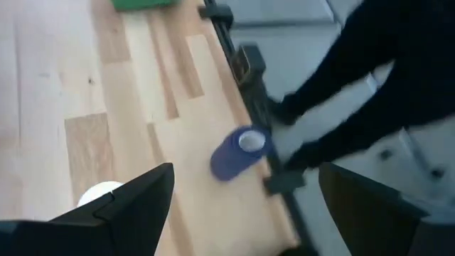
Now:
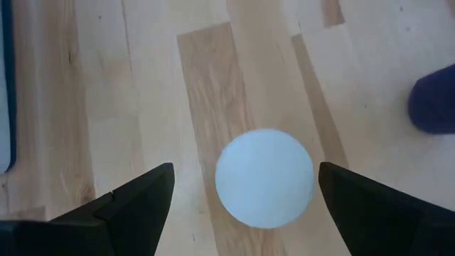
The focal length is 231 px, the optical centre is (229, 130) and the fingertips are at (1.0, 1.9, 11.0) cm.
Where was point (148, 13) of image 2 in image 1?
[41, 102]
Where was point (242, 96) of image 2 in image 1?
[111, 162]
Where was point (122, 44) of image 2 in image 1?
[14, 123]
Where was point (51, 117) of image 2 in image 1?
out of view
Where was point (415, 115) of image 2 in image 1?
[215, 171]
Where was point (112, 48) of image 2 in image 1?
[4, 125]
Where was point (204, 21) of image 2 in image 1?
[86, 110]
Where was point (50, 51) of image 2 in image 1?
out of view
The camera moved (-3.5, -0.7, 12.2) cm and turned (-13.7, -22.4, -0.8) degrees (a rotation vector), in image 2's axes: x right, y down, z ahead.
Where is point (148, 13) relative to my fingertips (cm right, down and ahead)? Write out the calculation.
Match in image 1: (41, 102)
Lens distortion: small
Corrected for the turn = (41, 102) rotated by (13.7, 22.4, 0.8) degrees = (155, 52)
Shift in y = 52 - 13 = 39 px
Pixels from centre = 52 - 130 = -78 px
Depth = (focal length × move down - pixels from centre × move ahead) / shift = (231 × (-0.7) - (-78) × 12.2) / 39 = (-161.7 - (-951.6)) / 39 = 789.9 / 39 = 20.3 cm
Right of the camera = (x - centre x) × depth / focal length = (148 - 229) × 20.3 / 231 = -7.1 cm
Down from the camera = (y - centre y) × depth / focal length = (13 - 130) × 20.3 / 231 = -10.3 cm
From the fingertips = (right, down, depth) - fingertips = (-7.1, -10.3, 20.3) - (1.0, 1.9, 11.0) = (-8.1, -12.2, 9.3) cm
Between the fingers? no
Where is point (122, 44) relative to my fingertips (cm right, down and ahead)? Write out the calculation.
Match in image 1: (14, 123)
Lens distortion: small
Corrected for the turn = (14, 123) rotated by (13.7, 22.4, 0.8) degrees = (139, 72)
Shift in y = 72 - 44 = 28 px
Pixels from centre = 72 - 130 = -58 px
Depth = (focal length × move down - pixels from centre × move ahead) / shift = (231 × (-0.7) - (-58) × 12.2) / 28 = (-161.7 - (-707.6)) / 28 = 545.9 / 28 = 19.5 cm
Right of the camera = (x - centre x) × depth / focal length = (122 - 229) × 19.5 / 231 = -9.0 cm
Down from the camera = (y - centre y) × depth / focal length = (44 - 130) × 19.5 / 231 = -7.3 cm
From the fingertips = (right, down, depth) - fingertips = (-9.0, -7.3, 19.5) - (1.0, 1.9, 11.0) = (-10.0, -9.2, 8.5) cm
Between the fingers? no
